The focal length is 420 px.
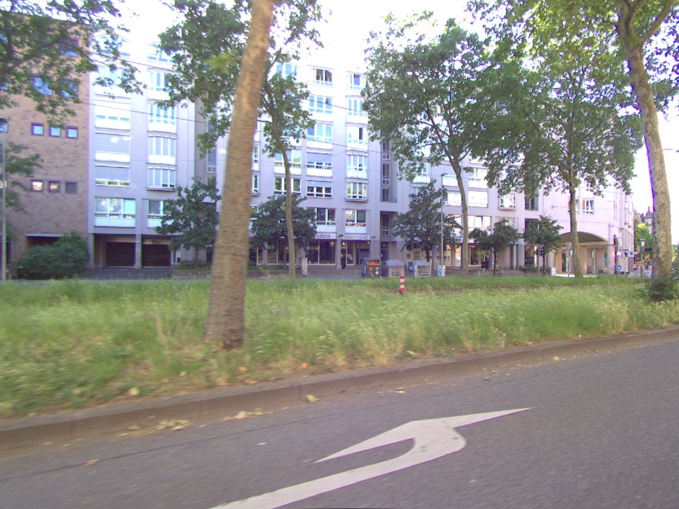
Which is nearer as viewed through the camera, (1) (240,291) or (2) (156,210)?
(1) (240,291)

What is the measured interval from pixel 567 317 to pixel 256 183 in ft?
115

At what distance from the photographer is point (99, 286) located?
13.2m

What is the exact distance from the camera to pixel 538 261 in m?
49.3

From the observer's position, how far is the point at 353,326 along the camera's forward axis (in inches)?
228

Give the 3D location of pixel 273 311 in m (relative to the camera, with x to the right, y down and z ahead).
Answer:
(-1.17, 0.98, 7.45)

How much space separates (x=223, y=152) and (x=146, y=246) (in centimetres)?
5060

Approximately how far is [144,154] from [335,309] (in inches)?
1374

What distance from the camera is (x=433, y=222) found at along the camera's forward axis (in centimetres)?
4178

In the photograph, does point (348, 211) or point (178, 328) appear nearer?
point (178, 328)

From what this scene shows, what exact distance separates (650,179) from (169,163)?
35.5 meters

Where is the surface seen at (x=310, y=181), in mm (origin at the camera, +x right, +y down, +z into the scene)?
(-2877, -6906, 41338)

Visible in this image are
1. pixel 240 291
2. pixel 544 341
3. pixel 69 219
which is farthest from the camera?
pixel 69 219

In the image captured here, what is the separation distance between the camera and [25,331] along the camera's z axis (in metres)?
5.73

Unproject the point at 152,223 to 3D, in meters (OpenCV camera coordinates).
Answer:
(-16.35, -2.63, 37.31)

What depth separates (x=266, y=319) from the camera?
6.87m

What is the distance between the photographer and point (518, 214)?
48475 mm

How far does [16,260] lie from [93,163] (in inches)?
379

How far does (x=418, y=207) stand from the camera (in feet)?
130

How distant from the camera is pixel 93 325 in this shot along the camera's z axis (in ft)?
20.2

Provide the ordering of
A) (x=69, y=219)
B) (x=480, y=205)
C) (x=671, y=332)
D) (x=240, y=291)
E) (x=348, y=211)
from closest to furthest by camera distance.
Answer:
(x=240, y=291) < (x=671, y=332) < (x=69, y=219) < (x=348, y=211) < (x=480, y=205)

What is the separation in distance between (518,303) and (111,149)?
37.5 m
